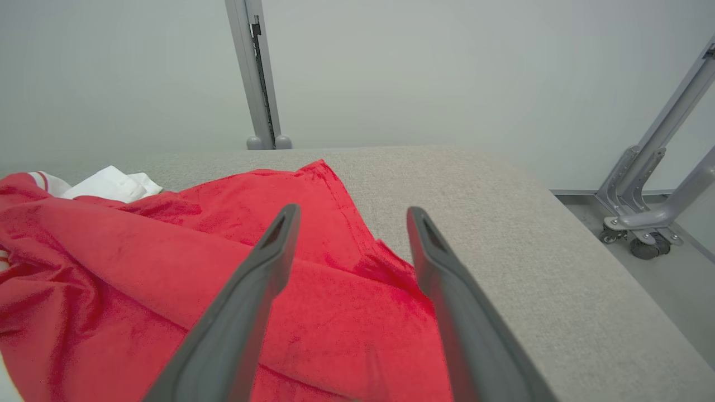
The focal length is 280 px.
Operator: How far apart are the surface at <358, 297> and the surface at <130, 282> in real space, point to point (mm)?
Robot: 155 mm
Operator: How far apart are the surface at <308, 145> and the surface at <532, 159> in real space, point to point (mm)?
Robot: 622 mm
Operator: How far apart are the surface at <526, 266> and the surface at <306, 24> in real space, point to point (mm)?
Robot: 565 mm
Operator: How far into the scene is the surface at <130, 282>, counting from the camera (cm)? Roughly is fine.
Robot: 18 cm
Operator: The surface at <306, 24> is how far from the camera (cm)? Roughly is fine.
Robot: 54 cm
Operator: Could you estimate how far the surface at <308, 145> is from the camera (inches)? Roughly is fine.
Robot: 28 in
